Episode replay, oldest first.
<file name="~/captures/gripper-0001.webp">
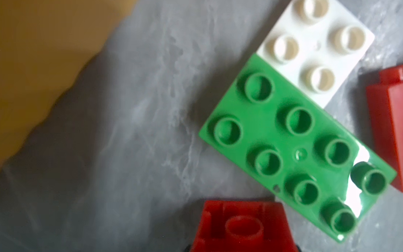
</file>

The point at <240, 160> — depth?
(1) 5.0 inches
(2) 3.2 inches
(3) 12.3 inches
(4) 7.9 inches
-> 2
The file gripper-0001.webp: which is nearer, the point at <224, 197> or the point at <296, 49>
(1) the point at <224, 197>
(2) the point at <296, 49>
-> 2
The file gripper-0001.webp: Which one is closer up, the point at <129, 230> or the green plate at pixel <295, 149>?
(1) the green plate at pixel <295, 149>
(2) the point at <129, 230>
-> 1
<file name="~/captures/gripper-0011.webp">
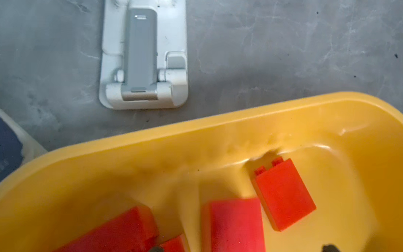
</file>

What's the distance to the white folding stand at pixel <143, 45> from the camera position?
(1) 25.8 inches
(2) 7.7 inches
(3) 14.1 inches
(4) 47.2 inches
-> 2
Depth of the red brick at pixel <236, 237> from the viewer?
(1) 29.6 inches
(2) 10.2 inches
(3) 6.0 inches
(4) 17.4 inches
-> 3
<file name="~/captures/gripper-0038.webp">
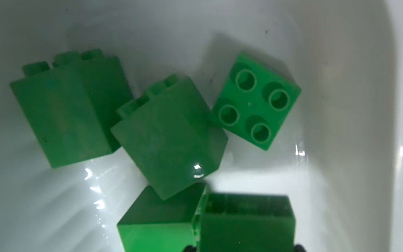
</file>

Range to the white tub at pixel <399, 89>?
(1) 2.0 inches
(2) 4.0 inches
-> 1
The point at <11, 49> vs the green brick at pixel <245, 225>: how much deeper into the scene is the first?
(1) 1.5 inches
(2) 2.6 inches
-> 1
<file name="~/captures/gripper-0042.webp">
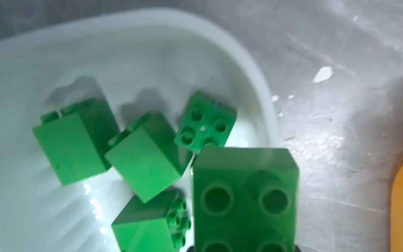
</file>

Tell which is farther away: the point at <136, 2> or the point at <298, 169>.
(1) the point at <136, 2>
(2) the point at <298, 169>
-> 1
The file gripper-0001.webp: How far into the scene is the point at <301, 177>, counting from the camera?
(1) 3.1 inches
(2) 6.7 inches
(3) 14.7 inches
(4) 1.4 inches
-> 1
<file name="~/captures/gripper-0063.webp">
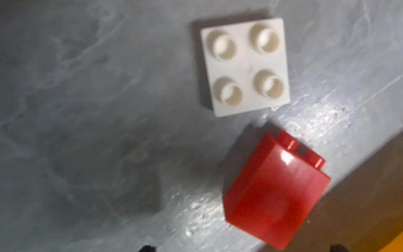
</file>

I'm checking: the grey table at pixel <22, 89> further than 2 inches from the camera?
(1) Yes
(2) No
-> 1
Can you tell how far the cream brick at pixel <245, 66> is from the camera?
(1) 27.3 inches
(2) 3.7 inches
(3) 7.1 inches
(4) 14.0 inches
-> 2
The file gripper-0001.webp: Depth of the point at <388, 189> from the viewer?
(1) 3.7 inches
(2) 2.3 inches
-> 1
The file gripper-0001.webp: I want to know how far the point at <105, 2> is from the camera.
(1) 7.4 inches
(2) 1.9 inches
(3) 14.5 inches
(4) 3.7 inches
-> 4
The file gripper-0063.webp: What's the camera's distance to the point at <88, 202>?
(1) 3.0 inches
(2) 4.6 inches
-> 2
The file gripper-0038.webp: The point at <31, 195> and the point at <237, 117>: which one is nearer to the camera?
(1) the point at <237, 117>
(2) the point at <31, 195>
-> 1
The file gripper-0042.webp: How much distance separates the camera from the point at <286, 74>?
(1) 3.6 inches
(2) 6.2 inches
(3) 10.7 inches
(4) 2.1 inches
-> 2
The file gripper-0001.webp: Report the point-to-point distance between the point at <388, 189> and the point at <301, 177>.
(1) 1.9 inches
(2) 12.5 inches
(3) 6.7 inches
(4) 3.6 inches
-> 1
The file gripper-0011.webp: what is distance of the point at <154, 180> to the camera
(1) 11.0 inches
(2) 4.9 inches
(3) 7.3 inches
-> 3
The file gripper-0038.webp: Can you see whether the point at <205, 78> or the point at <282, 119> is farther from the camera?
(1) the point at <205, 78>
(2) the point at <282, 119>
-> 1
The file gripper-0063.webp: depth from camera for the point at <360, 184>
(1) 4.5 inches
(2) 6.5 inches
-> 1
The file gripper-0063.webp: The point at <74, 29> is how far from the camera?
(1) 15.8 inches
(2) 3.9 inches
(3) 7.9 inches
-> 2
